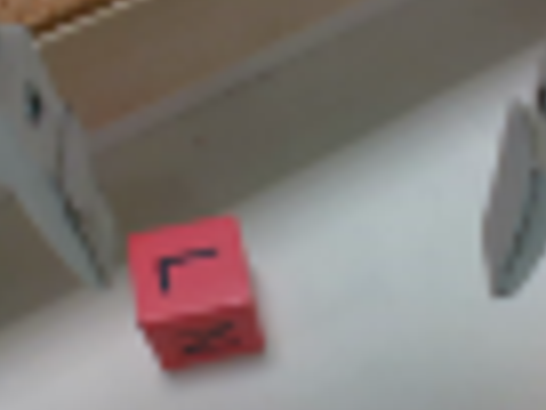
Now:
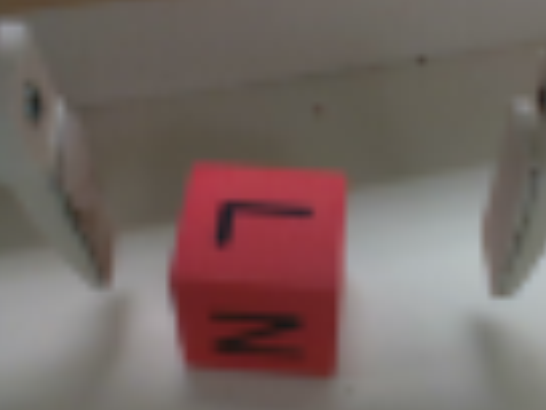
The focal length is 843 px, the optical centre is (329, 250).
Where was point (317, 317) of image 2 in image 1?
[242, 319]
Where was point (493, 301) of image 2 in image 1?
[360, 262]
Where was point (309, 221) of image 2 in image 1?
[218, 258]
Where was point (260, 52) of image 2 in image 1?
[145, 113]
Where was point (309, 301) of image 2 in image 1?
[234, 312]
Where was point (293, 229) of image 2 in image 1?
[209, 266]
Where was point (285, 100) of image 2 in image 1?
[174, 143]
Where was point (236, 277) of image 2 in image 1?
[182, 311]
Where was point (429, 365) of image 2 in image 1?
[326, 321]
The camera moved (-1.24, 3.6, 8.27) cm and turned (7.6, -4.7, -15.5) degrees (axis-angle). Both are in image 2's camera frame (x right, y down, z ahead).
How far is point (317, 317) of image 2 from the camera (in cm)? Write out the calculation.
Same point in image 1: (242, 319)
Lens distortion: small
With the camera's turn undone = (242, 319) rotated by (-7.6, 4.7, 15.5) degrees = (279, 414)
Disparity in y = 414 - 317 = 97 px
Pixels from centre = 414 - 250 = 164 px
Depth = (focal length * move down - pixels from centre * move ahead) / disparity = (843 * 3.6 - 164 * 8.27) / 97 = (3034.8 - 1356.28) / 97 = 1678.52 / 97 = 17.3 cm
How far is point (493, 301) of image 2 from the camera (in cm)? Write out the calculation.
Same point in image 1: (360, 262)
Lens distortion: small
With the camera's turn undone = (360, 262) rotated by (-7.6, 4.7, 15.5) degrees = (410, 391)
Disparity in y = 391 - 301 = 90 px
Pixels from centre = 391 - 250 = 141 px
Depth = (focal length * move down - pixels from centre * move ahead) / disparity = (843 * 3.6 - 141 * 8.27) / 90 = (3034.8 - 1166.07) / 90 = 1868.73 / 90 = 20.8 cm
